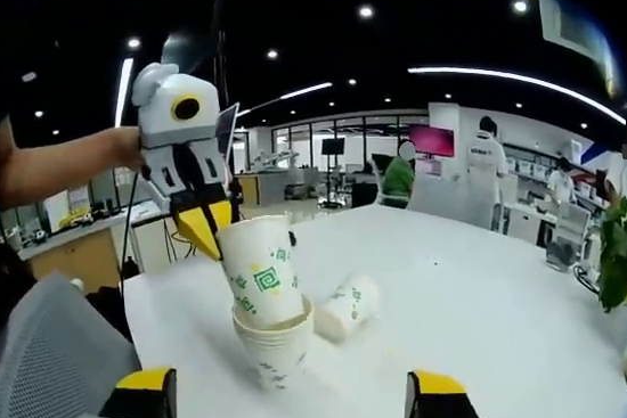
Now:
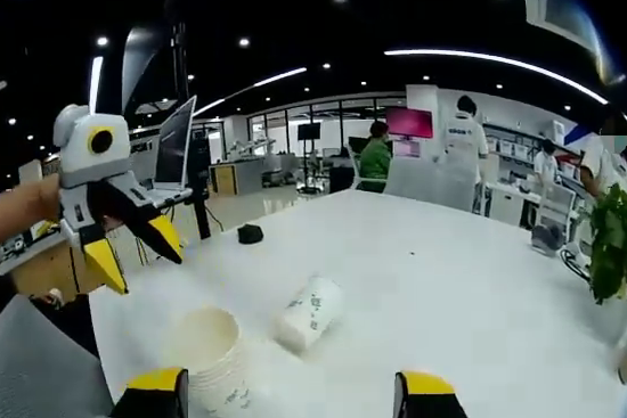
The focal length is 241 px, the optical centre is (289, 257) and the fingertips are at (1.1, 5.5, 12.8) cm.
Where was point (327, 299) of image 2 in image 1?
[366, 294]
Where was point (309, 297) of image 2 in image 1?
[350, 290]
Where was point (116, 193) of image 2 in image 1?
[194, 162]
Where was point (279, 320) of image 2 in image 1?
[323, 309]
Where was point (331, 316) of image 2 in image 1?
[369, 309]
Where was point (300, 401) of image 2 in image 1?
[338, 384]
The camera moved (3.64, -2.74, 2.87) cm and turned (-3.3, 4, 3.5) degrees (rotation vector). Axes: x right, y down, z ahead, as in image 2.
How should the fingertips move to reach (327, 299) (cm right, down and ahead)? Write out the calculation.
Match in image 1: (366, 294)
Lens distortion: small
Without the rotation = (366, 294) rotated by (3.3, -4, -3.5) degrees = (349, 275)
Shift in y = 275 - 299 = -24 px
Pixels from centre = 275 - 257 = 18 px
Depth = (focal length × move down - pixels from centre × move ahead) / shift = (241 × (-2.74) - 18 × 2.87) / (-24) = (-660.34 - 51.66) / (-24) = -712 / (-24) = 29.7 cm
Right of the camera = (x - centre x) × depth / focal length = (327 - 289) × 29.7 / 241 = 4.7 cm
Down from the camera = (y - centre y) × depth / focal length = (299 - 257) × 29.7 / 241 = 5.2 cm
From the fingertips = (right, down, depth) - fingertips = (4.7, 5.2, 29.7) - (1.1, 5.5, 12.8) = (3.6, -0.3, 16.9) cm
Between the fingers? no
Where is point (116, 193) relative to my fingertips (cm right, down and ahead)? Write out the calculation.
Match in image 1: (194, 162)
Lens distortion: too large to triangulate
Depth by eye ≈ 18.5 cm
Right of the camera ≈ -16.9 cm
Down from the camera ≈ -6.4 cm
From the fingertips = (right, down, depth) - fingertips = (-16.9, -6.4, 18.5) - (1.1, 5.5, 12.8) = (-18.0, -11.9, 5.7) cm
Between the fingers? no
